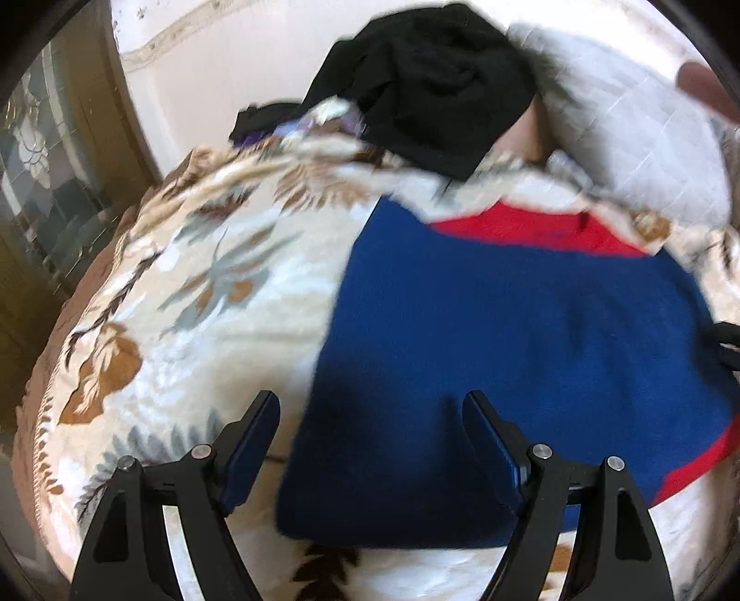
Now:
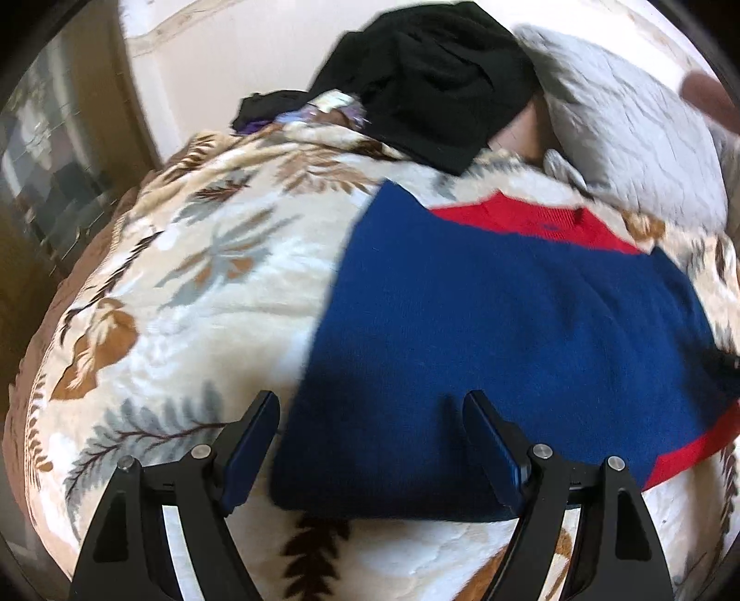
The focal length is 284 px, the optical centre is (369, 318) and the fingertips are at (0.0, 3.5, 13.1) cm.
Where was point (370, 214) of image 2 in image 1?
[370, 230]
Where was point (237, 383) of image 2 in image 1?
[241, 412]
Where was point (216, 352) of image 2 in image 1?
[219, 381]
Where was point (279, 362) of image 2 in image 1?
[283, 390]
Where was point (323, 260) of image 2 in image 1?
[325, 281]
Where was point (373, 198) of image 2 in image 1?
[371, 214]
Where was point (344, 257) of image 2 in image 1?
[345, 277]
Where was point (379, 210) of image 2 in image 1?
[379, 226]
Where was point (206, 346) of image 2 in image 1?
[209, 374]
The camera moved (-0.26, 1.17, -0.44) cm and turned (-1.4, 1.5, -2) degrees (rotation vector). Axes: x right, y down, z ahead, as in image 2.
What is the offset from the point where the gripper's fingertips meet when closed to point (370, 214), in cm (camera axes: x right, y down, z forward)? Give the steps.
Same point in image 1: (370, 230)
Lens distortion: too large to triangulate
Estimated depth ~ 20.9 cm
Right of the camera ~ 0.1 cm
Down from the camera ~ -8.1 cm
From the fingertips = (right, down, depth) - fingertips = (0.1, -8.1, 20.9) - (0.0, 3.5, 13.1) = (0.1, -11.6, 7.8) cm
Between the fingers? no
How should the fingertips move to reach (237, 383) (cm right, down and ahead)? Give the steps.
Same point in image 1: (241, 412)
Lens distortion: too large to triangulate
Estimated depth ~ 15.7 cm
Right of the camera ~ -8.0 cm
Down from the camera ~ 4.0 cm
From the fingertips = (right, down, depth) - fingertips = (-8.0, 4.0, 15.7) - (0.0, 3.5, 13.1) = (-8.0, 0.5, 2.6) cm
Between the fingers? no
